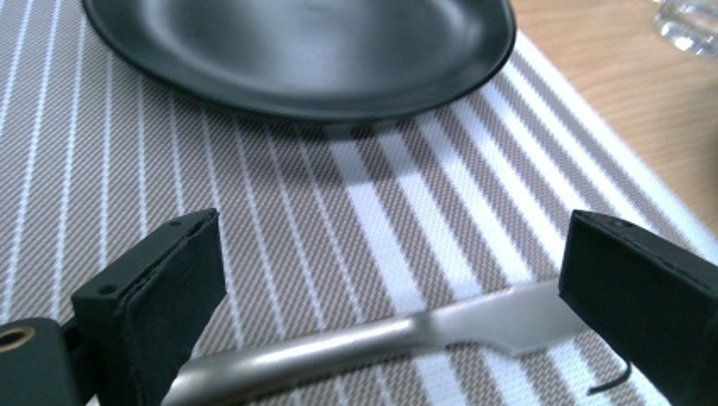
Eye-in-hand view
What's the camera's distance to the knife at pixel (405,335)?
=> About 4.5 inches.
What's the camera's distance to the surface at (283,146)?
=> About 6.2 inches.
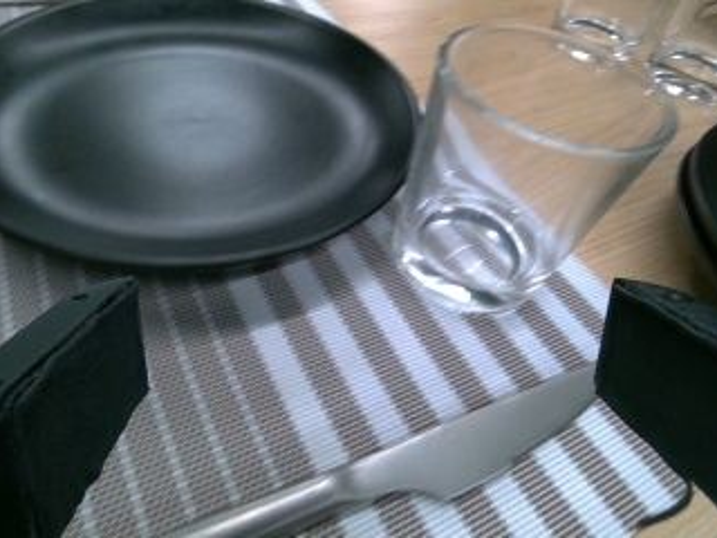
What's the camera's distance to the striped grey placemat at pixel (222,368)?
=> About 6.4 inches.
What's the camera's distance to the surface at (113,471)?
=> About 5.4 inches.
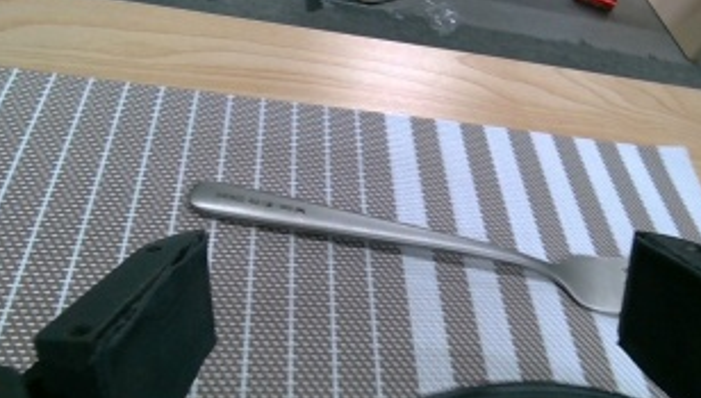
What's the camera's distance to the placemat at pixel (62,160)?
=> About 6.6 inches.
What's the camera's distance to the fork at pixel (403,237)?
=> About 6.7 inches.
